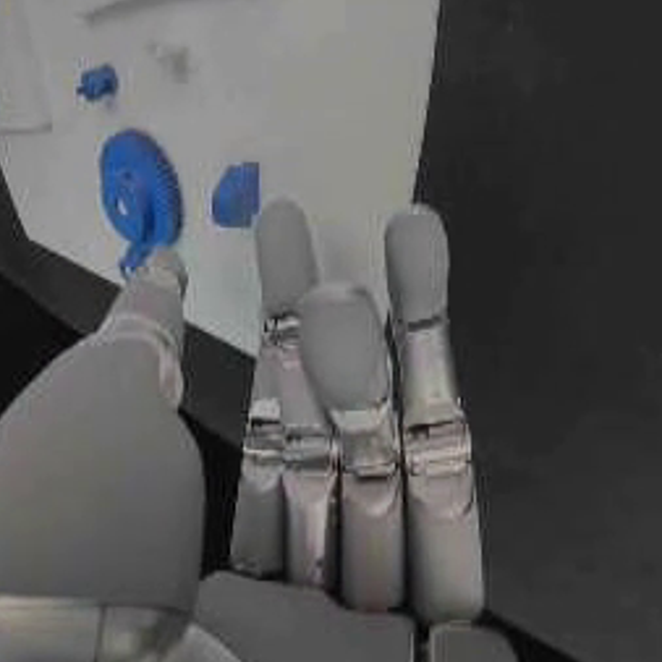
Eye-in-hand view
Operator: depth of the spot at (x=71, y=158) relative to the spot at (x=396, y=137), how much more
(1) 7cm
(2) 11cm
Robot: 1
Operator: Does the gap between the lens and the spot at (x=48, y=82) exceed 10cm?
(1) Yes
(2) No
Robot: 1
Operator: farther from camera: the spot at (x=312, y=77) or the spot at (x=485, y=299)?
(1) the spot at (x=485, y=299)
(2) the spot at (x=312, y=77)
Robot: 1
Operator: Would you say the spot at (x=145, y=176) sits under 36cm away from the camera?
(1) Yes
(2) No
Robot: 1
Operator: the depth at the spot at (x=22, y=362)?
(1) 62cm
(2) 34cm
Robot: 1
